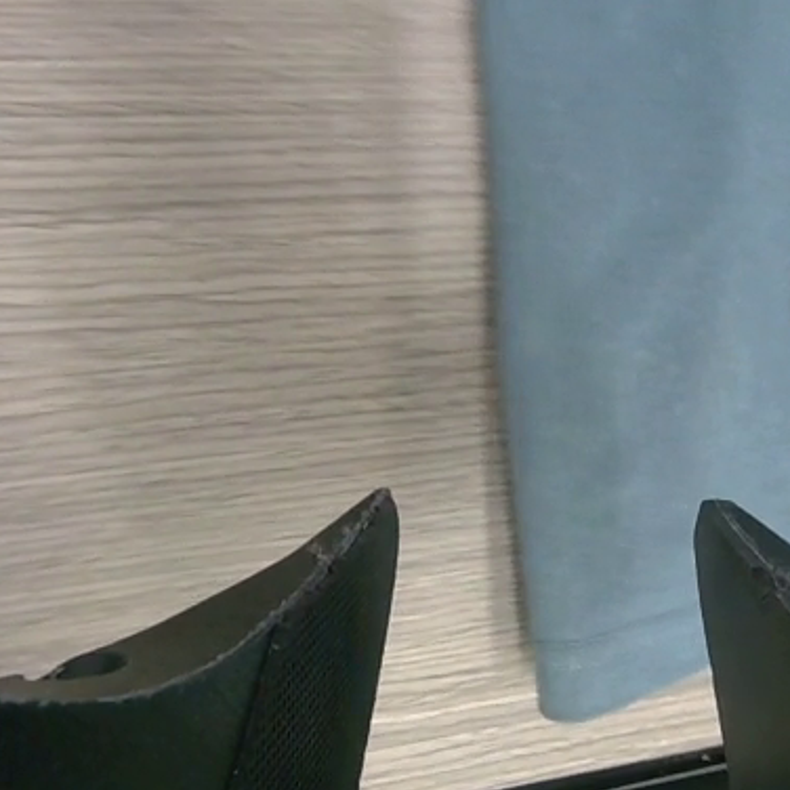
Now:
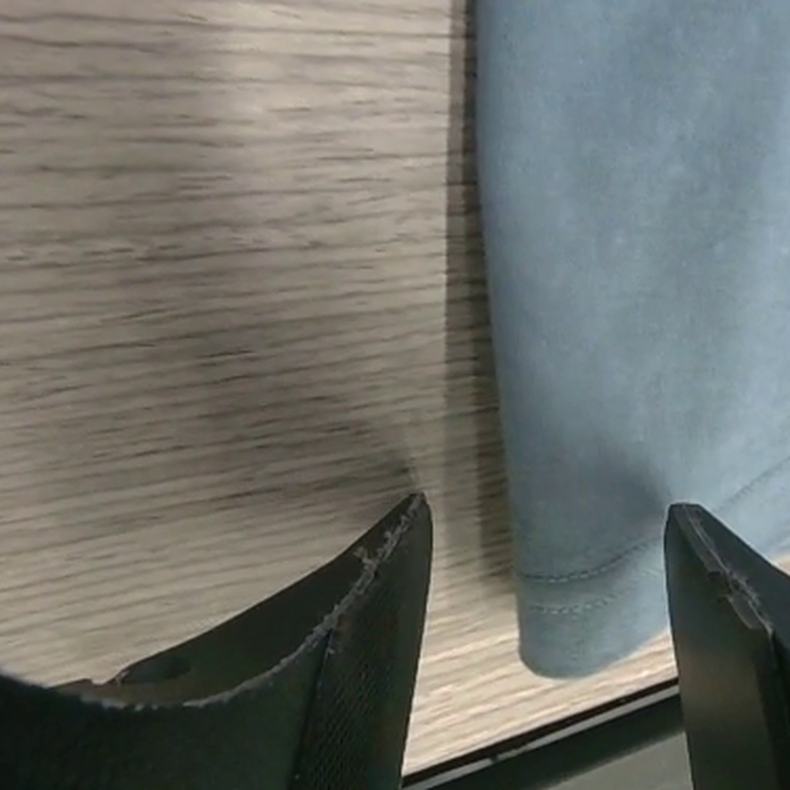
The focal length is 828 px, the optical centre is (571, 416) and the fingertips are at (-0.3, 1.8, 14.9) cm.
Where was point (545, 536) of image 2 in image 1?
[555, 606]
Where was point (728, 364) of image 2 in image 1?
[697, 494]
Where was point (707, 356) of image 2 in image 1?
[679, 485]
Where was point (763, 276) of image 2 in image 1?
[724, 427]
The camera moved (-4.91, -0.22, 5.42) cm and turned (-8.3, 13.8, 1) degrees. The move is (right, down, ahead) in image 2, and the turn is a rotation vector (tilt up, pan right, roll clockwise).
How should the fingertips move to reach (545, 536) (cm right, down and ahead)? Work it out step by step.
Match in image 1: (555, 606)
Lens distortion: small
Without the rotation = (555, 606) rotated by (8.3, -13.8, -1) degrees = (355, 489)
Parallax in x = 355 − 545 = -190 px
Pixels from centre = 355 − 571 = -216 px
Depth = (focal length × move right − pixels from centre × move ahead) / parallax = (828 × (-4.91) − (-216) × 5.42) / (-190) = (-4065.48 − (-1170.72)) / (-190) = -2894.76 / (-190) = 15.2 cm
Right of the camera = (x − centre x) × depth / focal length = (545 − 571) × 15.2 / 828 = -0.5 cm
Down from the camera = (y − centre y) × depth / focal length = (536 − 416) × 15.2 / 828 = 2.2 cm
Offset = (right, down, depth) − fingertips = (-0.5, 2.2, 15.2) − (-0.3, 1.8, 14.9) = (-0.2, 0.4, 0.3) cm
Would the fingertips close on that exact spot? yes
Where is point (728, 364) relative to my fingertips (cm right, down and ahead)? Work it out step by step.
Match in image 1: (697, 494)
Lens distortion: small
Without the rotation = (697, 494) rotated by (8.3, -13.8, -1) degrees = (496, 373)
Parallax in x = 496 − 728 = -232 px
Pixels from centre = 496 − 571 = -75 px
Depth = (focal length × move right − pixels from centre × move ahead) / parallax = (828 × (-4.91) − (-75) × 5.42) / (-232) = (-4065.48 − (-406.5)) / (-232) = -3658.98 / (-232) = 15.8 cm
Right of the camera = (x − centre x) × depth / focal length = (728 − 571) × 15.8 / 828 = 3.0 cm
Down from the camera = (y − centre y) × depth / focal length = (364 − 416) × 15.8 / 828 = -1.0 cm
Offset = (right, down, depth) − fingertips = (3.0, -1.0, 15.8) − (-0.3, 1.8, 14.9) = (3.3, -2.8, 0.9) cm
Would the fingertips close on that exact spot? no
